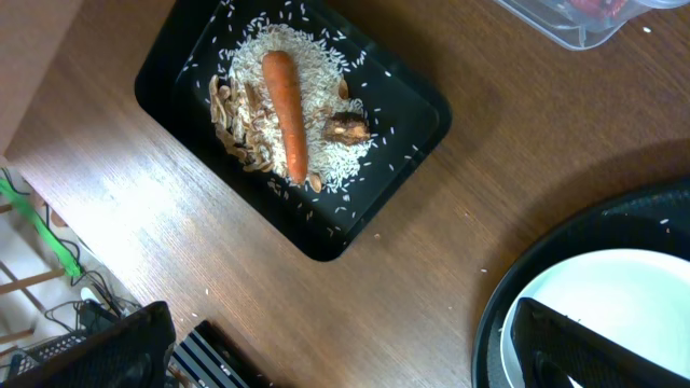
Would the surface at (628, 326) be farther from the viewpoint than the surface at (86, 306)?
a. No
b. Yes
a
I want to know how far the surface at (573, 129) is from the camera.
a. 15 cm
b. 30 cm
b
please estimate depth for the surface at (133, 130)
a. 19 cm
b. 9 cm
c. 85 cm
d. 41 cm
d
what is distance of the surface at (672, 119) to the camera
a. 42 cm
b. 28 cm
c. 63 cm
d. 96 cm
b
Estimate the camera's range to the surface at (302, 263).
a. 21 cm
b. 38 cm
b
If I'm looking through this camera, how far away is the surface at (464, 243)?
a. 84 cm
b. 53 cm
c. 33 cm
c
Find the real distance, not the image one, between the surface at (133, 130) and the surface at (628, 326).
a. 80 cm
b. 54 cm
b
